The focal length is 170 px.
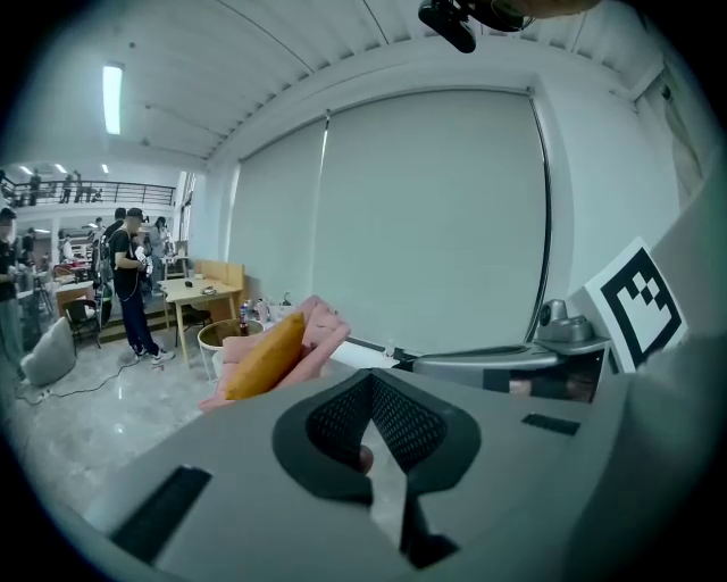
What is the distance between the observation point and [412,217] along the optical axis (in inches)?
43.18

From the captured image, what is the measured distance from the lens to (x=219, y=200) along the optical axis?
6.164 feet

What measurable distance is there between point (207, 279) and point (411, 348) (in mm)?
2805

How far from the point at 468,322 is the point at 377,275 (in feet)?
2.323

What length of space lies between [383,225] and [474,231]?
61.3 cm

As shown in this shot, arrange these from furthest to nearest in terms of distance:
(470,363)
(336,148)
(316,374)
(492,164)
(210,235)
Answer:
(210,235) > (336,148) > (492,164) > (316,374) > (470,363)

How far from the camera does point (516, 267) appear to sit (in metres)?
0.869

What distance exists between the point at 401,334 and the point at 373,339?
236 millimetres

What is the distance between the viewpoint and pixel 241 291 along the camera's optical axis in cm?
170.9

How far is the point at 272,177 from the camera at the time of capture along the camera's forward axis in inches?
63.77

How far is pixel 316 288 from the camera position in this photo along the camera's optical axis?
1495mm

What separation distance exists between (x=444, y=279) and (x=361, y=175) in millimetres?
999

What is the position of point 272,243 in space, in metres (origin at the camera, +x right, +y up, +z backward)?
(-1.009, 0.495, -1.702)

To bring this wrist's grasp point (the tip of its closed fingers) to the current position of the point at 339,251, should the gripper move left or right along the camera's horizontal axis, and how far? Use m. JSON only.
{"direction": "left", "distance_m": 0.217}

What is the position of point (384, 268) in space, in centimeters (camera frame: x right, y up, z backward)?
(14.0, 14.8, -122.2)

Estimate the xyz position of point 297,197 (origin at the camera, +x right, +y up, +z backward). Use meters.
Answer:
(-0.661, 0.898, -1.493)

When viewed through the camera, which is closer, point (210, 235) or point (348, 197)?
point (348, 197)

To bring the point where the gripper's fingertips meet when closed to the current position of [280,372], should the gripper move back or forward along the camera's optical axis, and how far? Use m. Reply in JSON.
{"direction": "forward", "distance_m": 0.476}

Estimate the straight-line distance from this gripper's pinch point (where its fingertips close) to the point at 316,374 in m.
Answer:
0.641

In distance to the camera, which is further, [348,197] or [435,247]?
[348,197]

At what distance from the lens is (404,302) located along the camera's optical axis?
46.88 inches

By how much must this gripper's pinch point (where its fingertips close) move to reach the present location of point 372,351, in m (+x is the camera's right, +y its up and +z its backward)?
(0.050, -0.465, -1.263)

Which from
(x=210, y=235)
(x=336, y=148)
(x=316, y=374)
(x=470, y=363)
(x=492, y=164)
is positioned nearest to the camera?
(x=470, y=363)

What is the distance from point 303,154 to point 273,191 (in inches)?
21.04

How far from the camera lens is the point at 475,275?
3.221ft

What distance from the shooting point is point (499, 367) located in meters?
0.080

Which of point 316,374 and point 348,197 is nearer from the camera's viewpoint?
point 316,374
